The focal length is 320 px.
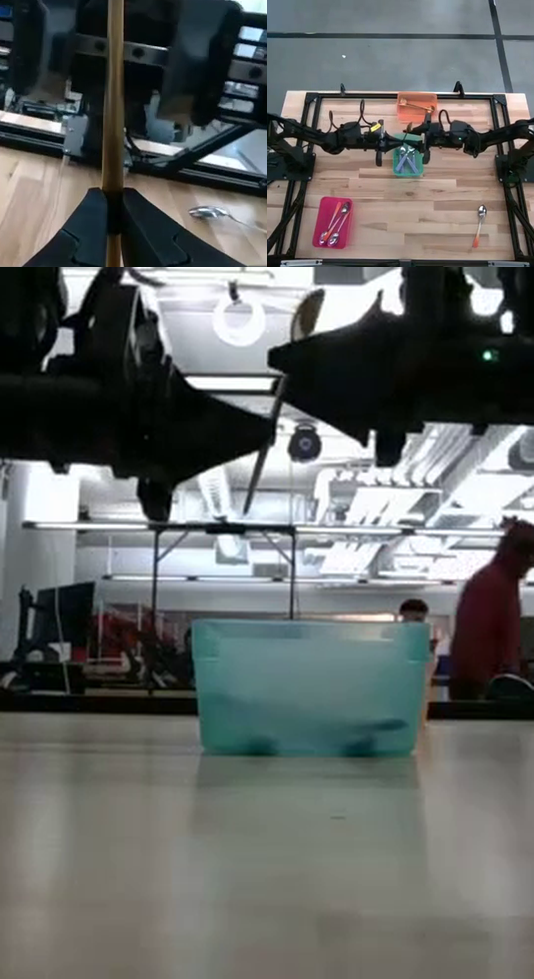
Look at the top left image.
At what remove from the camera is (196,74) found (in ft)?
0.54

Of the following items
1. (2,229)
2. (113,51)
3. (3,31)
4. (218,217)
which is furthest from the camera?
(218,217)

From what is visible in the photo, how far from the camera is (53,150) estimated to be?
1.820 ft

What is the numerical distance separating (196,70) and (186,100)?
15mm

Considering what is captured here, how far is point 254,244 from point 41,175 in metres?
0.33

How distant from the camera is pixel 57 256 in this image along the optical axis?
0.191 ft

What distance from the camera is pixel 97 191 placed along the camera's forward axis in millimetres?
101

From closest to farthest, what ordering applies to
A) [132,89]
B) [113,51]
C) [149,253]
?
[149,253]
[113,51]
[132,89]

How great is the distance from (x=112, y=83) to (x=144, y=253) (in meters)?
0.06

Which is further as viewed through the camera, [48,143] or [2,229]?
[48,143]

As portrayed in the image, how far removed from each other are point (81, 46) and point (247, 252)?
395mm

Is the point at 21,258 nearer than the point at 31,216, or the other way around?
the point at 21,258

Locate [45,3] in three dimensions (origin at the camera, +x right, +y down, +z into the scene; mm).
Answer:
(-42, -62, 150)

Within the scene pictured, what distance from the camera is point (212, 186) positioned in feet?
2.02

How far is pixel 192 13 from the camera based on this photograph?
159 mm

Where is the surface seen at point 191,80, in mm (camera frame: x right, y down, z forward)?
(28, -26, 165)

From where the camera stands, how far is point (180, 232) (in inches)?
2.92

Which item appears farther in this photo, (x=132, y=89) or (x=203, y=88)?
(x=132, y=89)

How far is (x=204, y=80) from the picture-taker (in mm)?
166

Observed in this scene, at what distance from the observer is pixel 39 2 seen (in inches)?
5.87

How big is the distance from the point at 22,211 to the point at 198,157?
0.33 m

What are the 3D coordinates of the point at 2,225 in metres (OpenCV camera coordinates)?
(-0.156, 0.109, 0.356)

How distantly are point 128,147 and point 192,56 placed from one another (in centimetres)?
45.2
